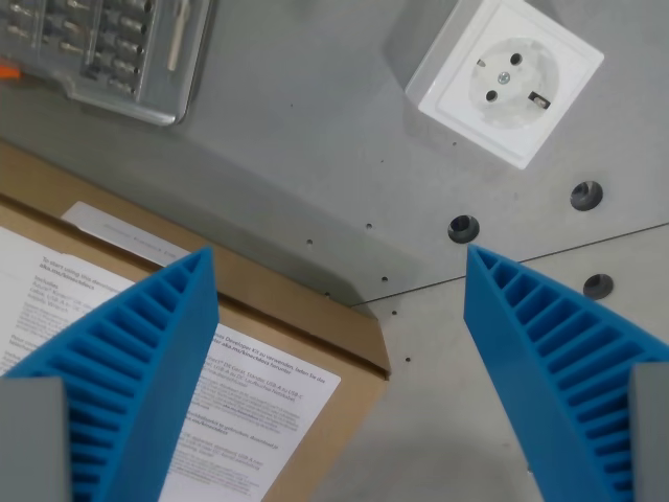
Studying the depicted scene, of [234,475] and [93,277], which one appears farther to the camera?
[234,475]

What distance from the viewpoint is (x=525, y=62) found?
29.7 cm

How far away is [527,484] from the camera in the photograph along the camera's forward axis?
0.46 metres

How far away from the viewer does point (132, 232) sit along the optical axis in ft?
1.08

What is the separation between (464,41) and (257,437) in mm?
236

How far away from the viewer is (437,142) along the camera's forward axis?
1.144 feet

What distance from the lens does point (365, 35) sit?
0.32 metres

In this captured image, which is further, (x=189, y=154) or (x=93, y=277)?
(x=189, y=154)

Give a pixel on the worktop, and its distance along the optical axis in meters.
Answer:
(314, 136), 0.346 meters

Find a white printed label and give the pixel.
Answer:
[246, 418]

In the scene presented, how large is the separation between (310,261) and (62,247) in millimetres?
138

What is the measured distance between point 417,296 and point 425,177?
0.255ft

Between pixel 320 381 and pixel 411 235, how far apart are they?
101 mm

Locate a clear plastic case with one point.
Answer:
[99,47]

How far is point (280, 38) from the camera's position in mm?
323

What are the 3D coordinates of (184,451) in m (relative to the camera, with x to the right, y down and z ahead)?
(-0.088, 0.111, 0.366)

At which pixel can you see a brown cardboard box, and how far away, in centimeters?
(303,329), 33.3 centimeters

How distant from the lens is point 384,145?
349mm

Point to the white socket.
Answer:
[505, 77]

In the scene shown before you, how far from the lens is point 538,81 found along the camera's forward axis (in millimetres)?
298

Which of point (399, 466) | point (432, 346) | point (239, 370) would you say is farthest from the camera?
point (399, 466)

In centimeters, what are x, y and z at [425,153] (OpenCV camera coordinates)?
(4.9, -5.8, 35.1)
